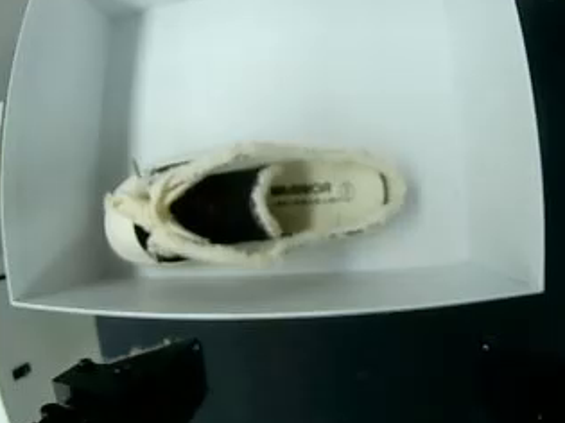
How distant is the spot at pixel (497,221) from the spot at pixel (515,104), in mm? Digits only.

89

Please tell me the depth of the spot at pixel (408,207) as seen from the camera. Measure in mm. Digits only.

327

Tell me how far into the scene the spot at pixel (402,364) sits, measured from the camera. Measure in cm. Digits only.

32.9

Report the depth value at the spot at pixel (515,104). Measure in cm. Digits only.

20.3

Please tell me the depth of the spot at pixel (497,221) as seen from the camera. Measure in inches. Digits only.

9.7

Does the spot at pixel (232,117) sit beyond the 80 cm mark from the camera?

no

